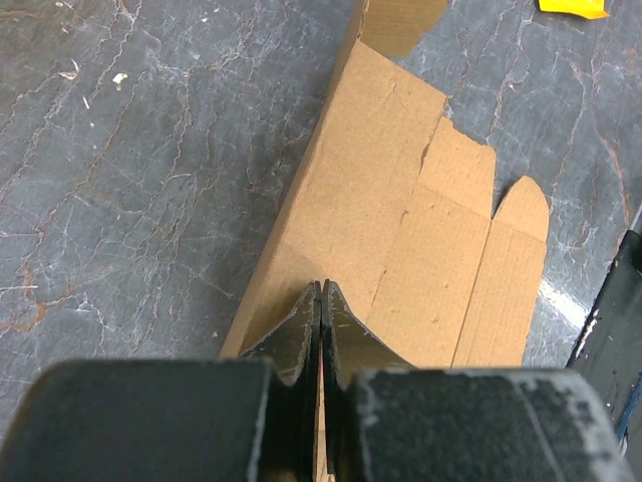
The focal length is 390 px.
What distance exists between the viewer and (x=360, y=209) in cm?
16.2

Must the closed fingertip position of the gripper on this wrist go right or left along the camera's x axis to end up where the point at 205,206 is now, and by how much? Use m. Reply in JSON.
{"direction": "left", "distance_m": 0.068}

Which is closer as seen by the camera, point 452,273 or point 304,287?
point 304,287

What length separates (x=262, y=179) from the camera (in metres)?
0.24

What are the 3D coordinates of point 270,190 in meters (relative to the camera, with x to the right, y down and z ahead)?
(-0.035, -0.031, 0.240)

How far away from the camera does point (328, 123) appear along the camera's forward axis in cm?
16.1

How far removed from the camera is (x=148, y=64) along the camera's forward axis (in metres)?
0.23

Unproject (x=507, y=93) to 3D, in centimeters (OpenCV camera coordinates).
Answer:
(14.0, -11.5, 30.4)

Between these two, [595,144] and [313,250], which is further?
[595,144]

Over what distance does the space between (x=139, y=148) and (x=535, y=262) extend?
0.27 m

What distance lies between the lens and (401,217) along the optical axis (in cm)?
17.0

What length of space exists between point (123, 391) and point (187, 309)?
196 mm

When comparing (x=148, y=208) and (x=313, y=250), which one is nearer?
(x=313, y=250)

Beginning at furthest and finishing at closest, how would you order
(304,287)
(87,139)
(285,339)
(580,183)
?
(580,183) → (87,139) → (304,287) → (285,339)

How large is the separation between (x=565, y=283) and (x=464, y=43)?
0.649 feet

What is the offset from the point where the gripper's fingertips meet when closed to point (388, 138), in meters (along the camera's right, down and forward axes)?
(0.029, -0.064, 0.020)

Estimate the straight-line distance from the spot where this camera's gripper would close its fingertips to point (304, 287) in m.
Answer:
0.007

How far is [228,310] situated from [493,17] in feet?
0.99

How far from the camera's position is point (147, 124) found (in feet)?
0.74

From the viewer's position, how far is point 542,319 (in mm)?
284

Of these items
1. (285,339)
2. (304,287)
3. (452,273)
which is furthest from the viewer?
(452,273)

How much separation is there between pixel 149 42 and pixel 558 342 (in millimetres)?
339

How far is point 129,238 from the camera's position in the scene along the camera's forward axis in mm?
214

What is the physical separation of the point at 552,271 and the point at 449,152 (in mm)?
120

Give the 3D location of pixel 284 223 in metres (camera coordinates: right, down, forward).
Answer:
(-0.017, -0.007, 0.152)

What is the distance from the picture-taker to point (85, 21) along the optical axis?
0.729 ft

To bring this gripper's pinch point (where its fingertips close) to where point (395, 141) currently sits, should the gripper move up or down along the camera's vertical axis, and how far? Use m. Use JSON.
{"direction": "up", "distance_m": 0.063}
